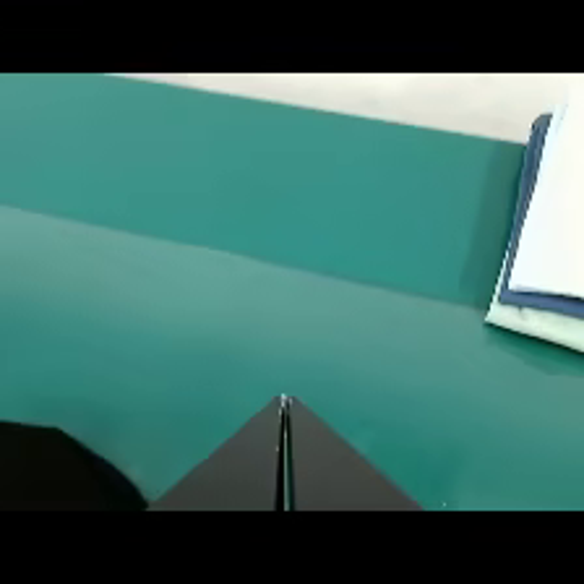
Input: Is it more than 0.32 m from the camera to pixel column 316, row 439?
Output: no
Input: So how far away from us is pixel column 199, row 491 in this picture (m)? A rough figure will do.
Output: 0.11 m or so.
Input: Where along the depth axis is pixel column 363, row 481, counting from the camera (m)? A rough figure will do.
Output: Pixel column 363, row 481 sits about 0.11 m away.
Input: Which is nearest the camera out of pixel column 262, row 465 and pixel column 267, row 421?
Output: Pixel column 262, row 465 is closer.
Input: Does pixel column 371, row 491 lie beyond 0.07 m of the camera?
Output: yes
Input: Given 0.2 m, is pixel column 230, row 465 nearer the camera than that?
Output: yes
